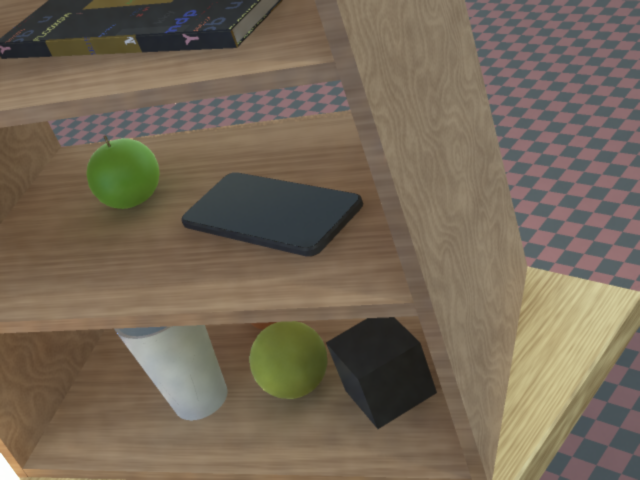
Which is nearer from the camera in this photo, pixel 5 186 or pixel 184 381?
pixel 184 381

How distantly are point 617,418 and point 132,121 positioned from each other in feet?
5.975

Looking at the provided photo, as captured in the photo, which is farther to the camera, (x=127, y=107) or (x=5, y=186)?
(x=5, y=186)

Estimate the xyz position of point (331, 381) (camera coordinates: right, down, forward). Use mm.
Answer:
(10, 123, 876)

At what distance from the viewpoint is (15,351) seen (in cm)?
90.9

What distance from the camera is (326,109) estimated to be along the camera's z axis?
2.650 metres

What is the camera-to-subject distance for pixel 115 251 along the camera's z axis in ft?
2.646

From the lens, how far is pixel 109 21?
667 mm

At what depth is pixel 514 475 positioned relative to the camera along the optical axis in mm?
753

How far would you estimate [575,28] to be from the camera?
8.497 feet

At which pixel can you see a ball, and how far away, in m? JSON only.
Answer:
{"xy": [288, 359], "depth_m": 0.831}

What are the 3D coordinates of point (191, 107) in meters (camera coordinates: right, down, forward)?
(-0.370, -0.382, 2.904)

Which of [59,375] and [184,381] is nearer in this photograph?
[184,381]

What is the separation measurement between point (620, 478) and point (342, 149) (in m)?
0.889

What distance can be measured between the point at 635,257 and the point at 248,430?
3.879 feet

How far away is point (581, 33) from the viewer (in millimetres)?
2560

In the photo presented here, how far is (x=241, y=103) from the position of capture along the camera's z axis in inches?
111.32

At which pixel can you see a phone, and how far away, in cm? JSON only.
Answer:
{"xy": [273, 213], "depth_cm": 76.5}

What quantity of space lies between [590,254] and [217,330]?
3.590 feet
